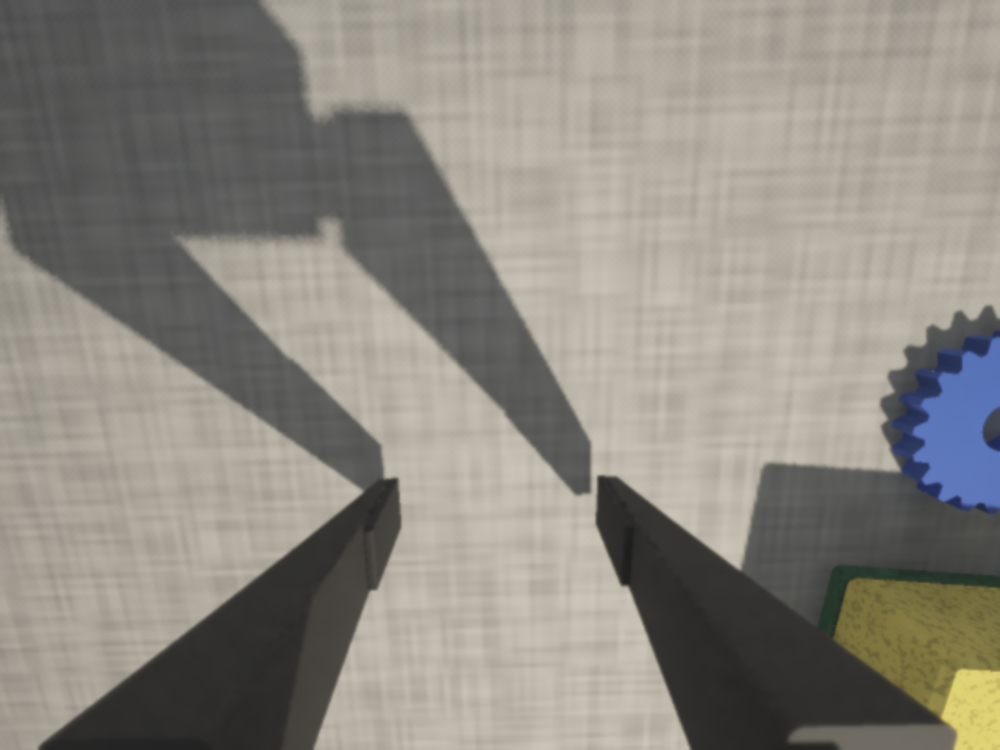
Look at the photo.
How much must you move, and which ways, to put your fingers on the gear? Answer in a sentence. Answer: Go 5.5 in to the right, 1.0 in up and 0.1 in back.
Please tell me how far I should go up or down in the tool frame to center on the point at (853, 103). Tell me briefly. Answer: Looks like 4.6 in up.
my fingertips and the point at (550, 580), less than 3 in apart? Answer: yes
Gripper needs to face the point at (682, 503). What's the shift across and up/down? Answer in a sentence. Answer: Go 2.4 in to the right and 0.2 in down.
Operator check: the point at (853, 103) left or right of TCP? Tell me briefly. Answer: right
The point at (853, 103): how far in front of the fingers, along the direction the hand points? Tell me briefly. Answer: 0.3 in or so.
